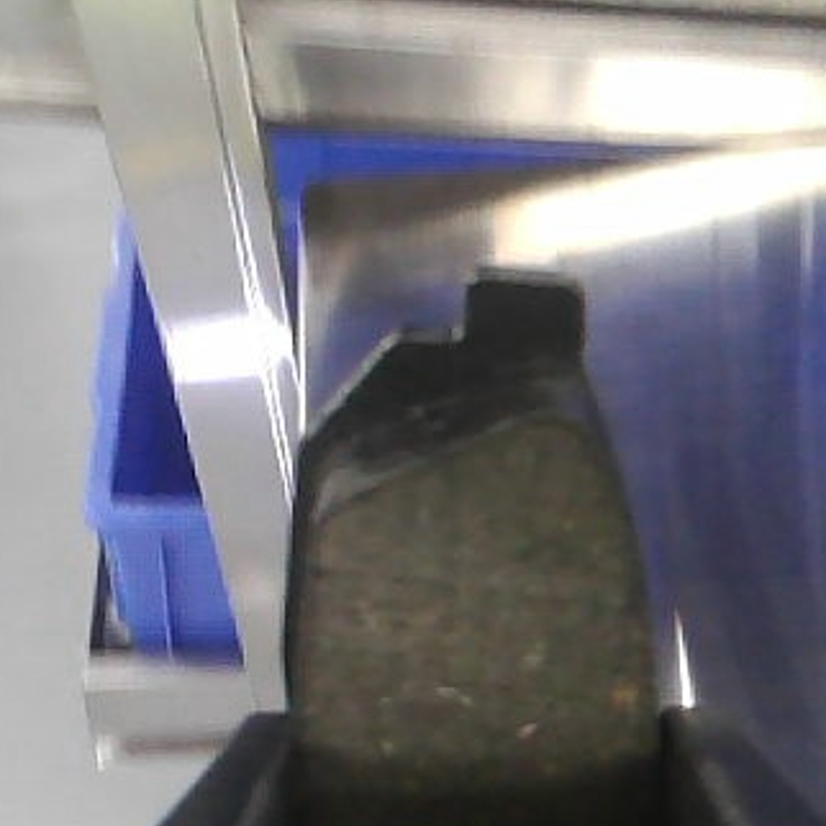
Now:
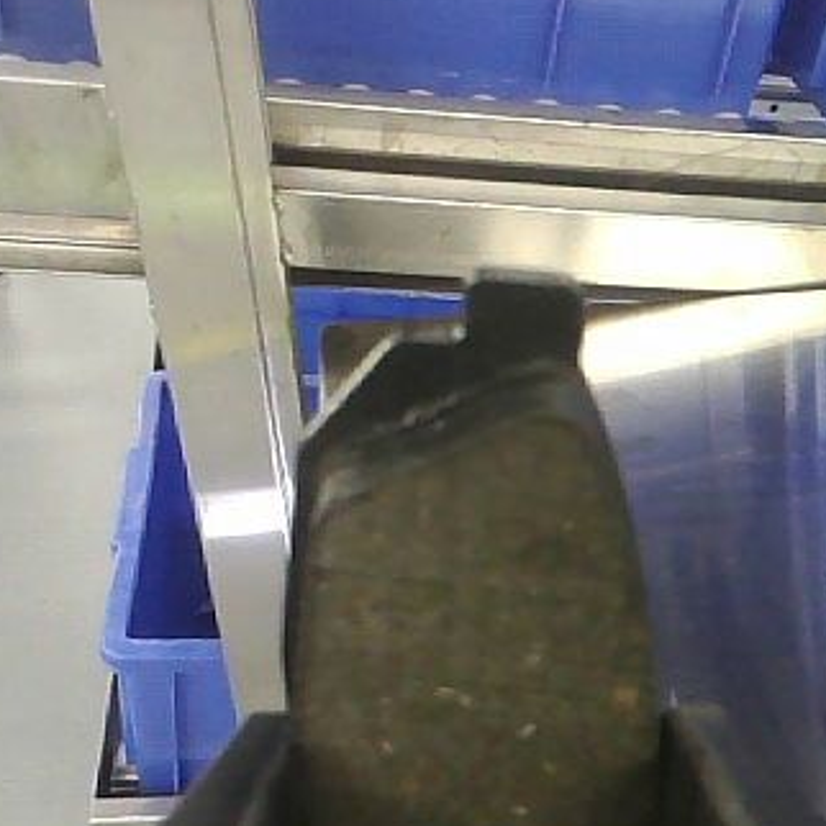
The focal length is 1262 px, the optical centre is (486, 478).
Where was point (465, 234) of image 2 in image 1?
[458, 79]
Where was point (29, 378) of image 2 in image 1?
[3, 187]
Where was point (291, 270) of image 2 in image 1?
[263, 117]
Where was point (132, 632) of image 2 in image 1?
[116, 495]
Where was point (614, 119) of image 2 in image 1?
out of view
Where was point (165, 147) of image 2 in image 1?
out of view
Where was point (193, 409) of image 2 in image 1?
[161, 270]
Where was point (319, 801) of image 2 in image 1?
on the gripper
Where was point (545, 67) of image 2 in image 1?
out of view
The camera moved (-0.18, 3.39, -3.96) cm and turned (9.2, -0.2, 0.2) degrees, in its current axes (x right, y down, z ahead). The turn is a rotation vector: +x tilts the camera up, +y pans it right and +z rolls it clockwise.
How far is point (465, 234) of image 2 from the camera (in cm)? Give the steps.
Same point in image 1: (458, 79)
Lens distortion: small
With the camera's turn undone = (458, 79) rotated by (-9.2, 0.2, -0.2) degrees = (462, 293)
Parallax in y = 293 - 234 = 59 px
Pixels from centre = 293 - 478 = -185 px
Depth = (focal length * move down - pixels from centre * move ahead) / parallax = (1262 * 3.39 - (-185) * (-3.96)) / 59 = (4278.18 - 732.6) / 59 = 3545.58 / 59 = 60.1 cm
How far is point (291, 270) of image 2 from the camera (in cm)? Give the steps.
Same point in image 1: (263, 117)
Lens distortion: small
With the camera's turn undone = (263, 117) rotated by (-9.2, 0.2, -0.2) degrees = (274, 329)
Parallax in y = 329 - 270 = 59 px
Pixels from centre = 329 - 478 = -149 px
Depth = (focal length * move down - pixels from centre * move ahead) / parallax = (1262 * 3.39 - (-149) * (-3.96)) / 59 = (4278.18 - 590.04) / 59 = 3688.14 / 59 = 62.5 cm
